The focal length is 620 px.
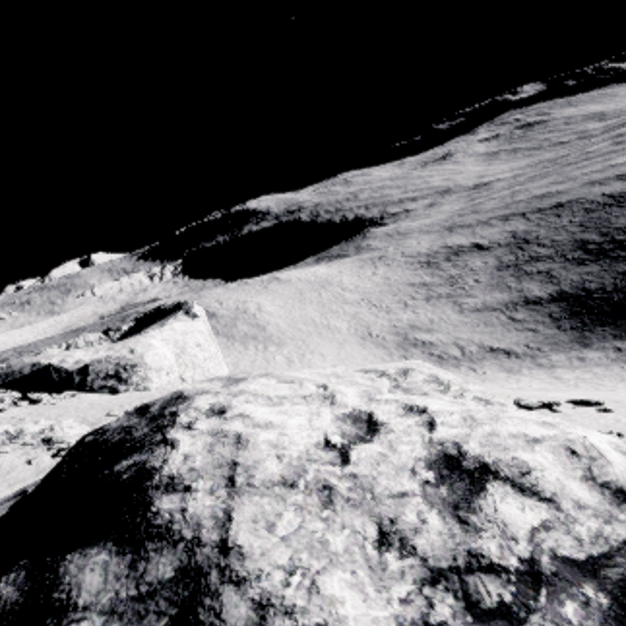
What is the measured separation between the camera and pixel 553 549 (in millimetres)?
5455

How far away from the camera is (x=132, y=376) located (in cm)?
4539

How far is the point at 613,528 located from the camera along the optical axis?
18.7ft

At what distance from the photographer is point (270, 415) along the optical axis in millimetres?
7143

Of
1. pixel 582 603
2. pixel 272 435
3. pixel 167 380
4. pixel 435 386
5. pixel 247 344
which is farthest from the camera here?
pixel 247 344

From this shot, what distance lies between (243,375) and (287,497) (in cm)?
309

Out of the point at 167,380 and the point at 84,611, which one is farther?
the point at 167,380

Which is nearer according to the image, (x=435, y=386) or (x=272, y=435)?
(x=272, y=435)

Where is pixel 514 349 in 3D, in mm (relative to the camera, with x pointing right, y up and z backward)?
(22112, -3672, -69563)

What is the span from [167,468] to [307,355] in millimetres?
65399

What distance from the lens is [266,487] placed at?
19.8ft

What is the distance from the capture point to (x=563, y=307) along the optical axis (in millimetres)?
75526

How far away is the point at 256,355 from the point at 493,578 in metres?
66.0

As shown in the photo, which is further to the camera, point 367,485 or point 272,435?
point 272,435

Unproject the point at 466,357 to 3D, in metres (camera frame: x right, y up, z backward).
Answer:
(16.77, -4.49, -69.65)

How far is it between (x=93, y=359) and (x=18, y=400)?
6.98 meters

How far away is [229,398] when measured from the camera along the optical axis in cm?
755

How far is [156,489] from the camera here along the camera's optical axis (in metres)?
6.05

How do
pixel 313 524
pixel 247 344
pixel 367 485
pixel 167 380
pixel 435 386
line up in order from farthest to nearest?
pixel 247 344, pixel 167 380, pixel 435 386, pixel 367 485, pixel 313 524

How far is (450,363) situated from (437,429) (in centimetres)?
6314

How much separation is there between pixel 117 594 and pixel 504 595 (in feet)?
9.61

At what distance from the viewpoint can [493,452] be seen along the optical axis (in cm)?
663

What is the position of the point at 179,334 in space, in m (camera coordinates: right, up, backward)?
(-11.85, -1.59, -56.49)
